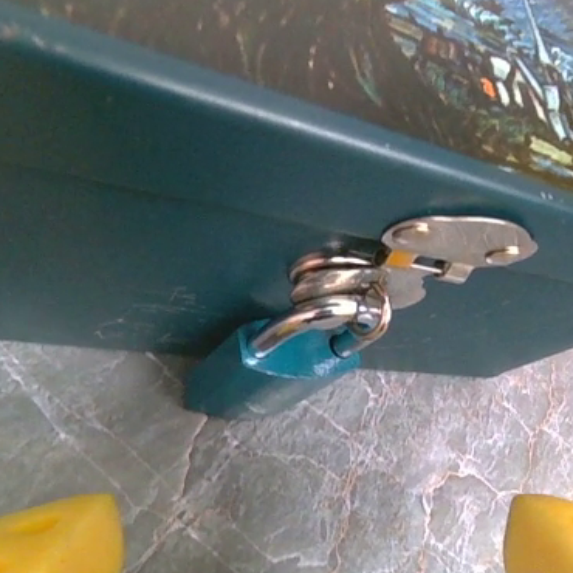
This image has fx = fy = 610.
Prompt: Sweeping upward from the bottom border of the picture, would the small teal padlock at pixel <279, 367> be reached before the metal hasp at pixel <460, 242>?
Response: yes

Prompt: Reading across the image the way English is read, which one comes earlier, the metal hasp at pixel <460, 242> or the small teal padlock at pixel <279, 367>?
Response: the small teal padlock

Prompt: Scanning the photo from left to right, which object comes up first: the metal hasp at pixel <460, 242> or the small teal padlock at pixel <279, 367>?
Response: the small teal padlock

